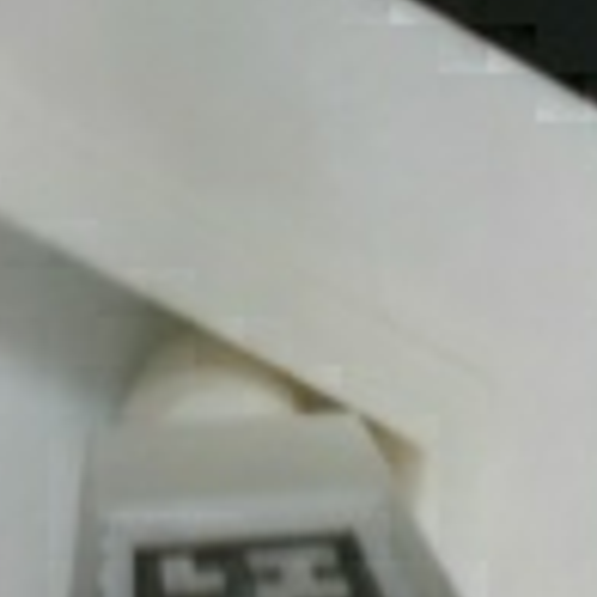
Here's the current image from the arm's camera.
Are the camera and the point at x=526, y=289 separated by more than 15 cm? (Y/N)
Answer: N.
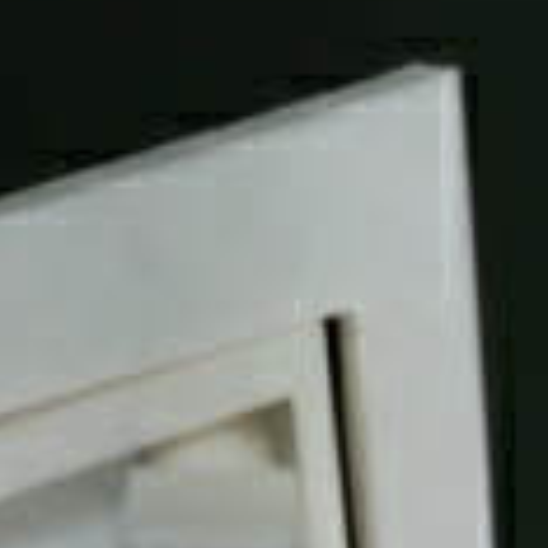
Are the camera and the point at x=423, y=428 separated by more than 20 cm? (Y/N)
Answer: N.
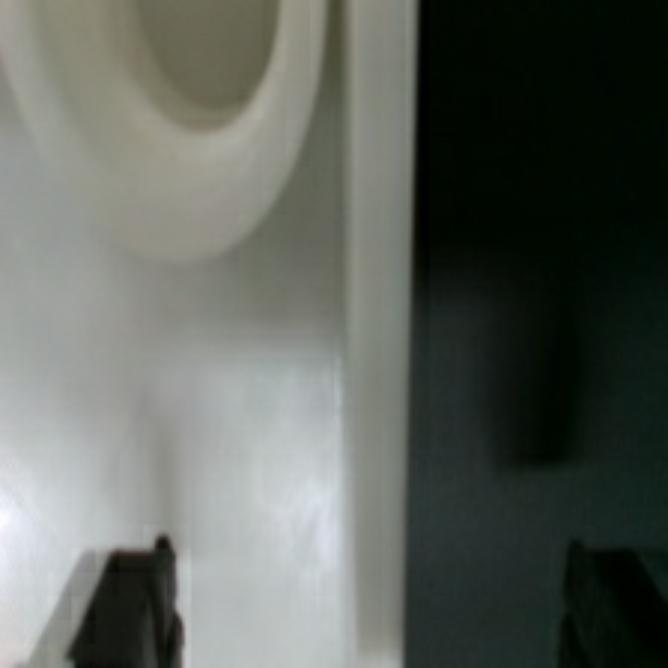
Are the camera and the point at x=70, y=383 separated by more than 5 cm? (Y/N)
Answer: Y.
